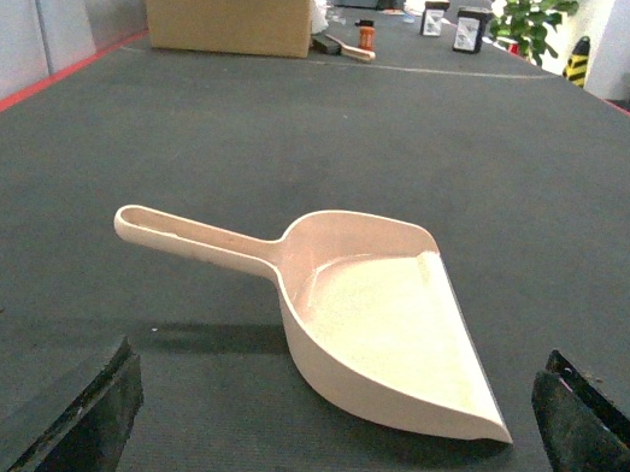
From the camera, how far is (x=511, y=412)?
349mm

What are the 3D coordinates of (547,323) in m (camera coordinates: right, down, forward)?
(0.208, 0.079, 0.441)

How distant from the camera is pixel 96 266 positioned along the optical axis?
18.28 inches

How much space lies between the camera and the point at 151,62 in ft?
4.04

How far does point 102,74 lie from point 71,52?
0.13 meters

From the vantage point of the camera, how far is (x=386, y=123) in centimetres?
92.6

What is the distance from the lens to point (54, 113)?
846 millimetres

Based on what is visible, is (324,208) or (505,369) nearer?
(505,369)

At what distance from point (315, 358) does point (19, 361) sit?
22.4 cm

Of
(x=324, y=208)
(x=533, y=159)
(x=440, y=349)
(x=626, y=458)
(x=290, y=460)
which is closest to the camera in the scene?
(x=626, y=458)

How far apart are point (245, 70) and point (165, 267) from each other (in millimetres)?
873

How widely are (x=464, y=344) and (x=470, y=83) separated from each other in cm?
103.3

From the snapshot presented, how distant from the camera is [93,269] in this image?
46.0 centimetres

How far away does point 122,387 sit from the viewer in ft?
0.30

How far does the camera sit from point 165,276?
45.7 centimetres

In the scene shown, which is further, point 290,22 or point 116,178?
point 290,22

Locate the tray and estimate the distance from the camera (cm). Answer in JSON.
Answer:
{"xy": [377, 319], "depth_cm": 42.2}

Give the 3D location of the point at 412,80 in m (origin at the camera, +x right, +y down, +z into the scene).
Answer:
(0.248, -0.400, 1.252)
